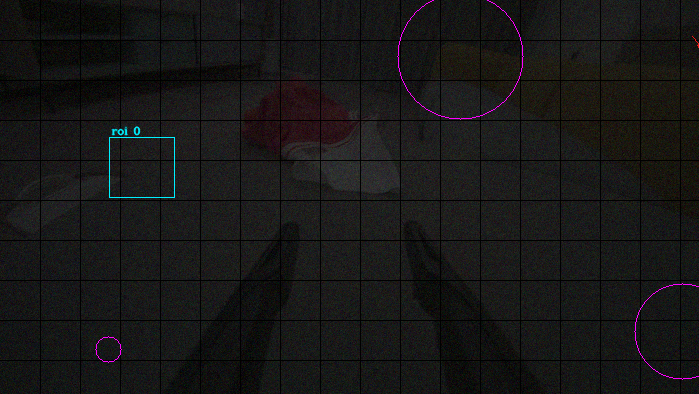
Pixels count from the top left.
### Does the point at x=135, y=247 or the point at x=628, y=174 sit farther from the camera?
the point at x=628, y=174

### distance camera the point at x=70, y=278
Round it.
17 cm

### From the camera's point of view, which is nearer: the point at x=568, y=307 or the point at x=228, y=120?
the point at x=568, y=307

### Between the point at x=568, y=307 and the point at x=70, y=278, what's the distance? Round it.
36 cm

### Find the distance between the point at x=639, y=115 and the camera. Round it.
84 cm

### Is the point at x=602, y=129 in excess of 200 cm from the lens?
no

